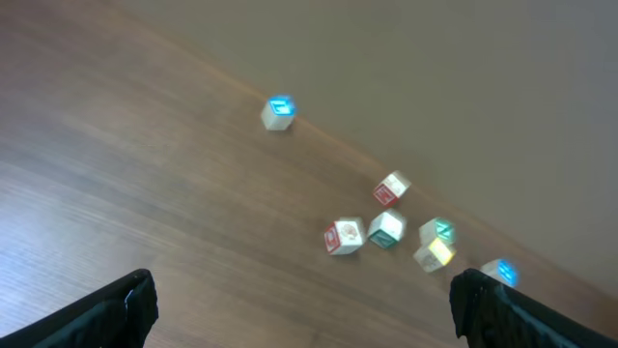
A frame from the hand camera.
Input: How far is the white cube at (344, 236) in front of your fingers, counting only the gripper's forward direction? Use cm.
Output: 21.3 centimetres along the approach axis.
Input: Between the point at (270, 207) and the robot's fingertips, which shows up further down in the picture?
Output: In the picture, the robot's fingertips appear further down.
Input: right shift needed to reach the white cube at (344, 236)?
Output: Yes.
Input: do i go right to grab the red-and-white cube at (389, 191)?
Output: Yes.
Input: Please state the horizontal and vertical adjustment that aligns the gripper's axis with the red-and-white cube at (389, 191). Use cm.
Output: Shift 10.9 centimetres right and 13.9 centimetres down.
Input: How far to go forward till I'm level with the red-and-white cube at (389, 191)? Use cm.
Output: Close to 30.7 centimetres.
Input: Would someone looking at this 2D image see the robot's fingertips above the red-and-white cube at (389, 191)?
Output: No.
